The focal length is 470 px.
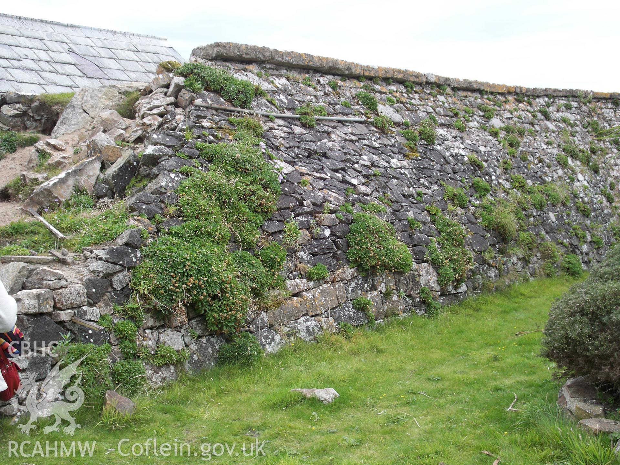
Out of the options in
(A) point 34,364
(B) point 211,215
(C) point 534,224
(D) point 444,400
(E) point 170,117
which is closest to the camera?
(A) point 34,364

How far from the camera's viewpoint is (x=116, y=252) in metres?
6.14

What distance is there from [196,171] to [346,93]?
19.7ft

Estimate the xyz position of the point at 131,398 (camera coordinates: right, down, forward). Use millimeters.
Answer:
(-2042, 1905, 5383)

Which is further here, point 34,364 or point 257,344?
point 257,344

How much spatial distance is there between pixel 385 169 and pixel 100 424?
26.5ft

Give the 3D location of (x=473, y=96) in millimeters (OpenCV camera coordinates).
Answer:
(5298, -4418, 15266)

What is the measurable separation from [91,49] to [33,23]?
2.07m

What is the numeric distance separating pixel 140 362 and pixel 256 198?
3.33 m

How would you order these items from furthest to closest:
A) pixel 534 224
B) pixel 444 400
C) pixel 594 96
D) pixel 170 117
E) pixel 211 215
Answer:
pixel 594 96 > pixel 534 224 > pixel 170 117 > pixel 211 215 > pixel 444 400

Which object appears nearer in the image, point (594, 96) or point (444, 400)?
point (444, 400)

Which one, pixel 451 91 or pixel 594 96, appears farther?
pixel 594 96

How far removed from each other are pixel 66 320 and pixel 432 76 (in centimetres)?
1243

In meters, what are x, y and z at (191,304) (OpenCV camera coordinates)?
(-1.60, 0.97, 6.39)

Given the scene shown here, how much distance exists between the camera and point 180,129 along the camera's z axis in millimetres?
8477

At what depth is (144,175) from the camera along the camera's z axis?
25.4ft

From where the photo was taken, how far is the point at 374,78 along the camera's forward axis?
13.2 m

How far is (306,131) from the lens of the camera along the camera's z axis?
10477 mm

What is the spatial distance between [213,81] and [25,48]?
7106mm

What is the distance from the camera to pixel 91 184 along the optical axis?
314 inches

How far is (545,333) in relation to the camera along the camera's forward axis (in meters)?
5.30

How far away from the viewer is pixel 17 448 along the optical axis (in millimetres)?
4422

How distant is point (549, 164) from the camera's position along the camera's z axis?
15.0 meters
